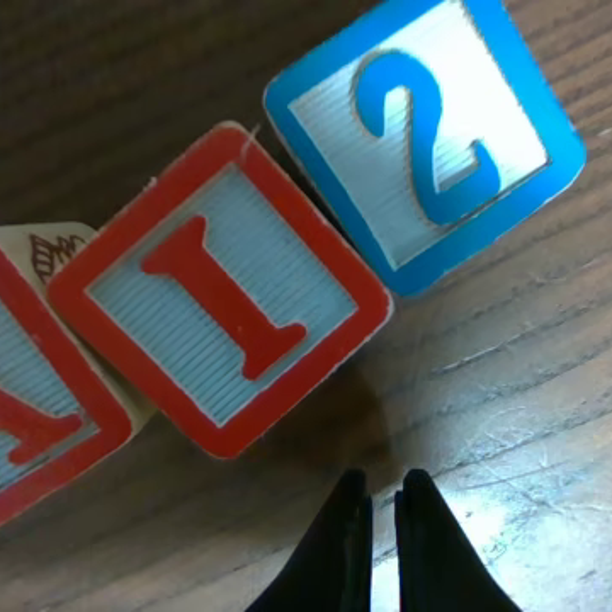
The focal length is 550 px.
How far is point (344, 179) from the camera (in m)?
0.065
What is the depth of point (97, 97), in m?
0.086
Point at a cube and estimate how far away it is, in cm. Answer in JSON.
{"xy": [218, 291], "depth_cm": 6.4}
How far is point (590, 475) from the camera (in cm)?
10.9
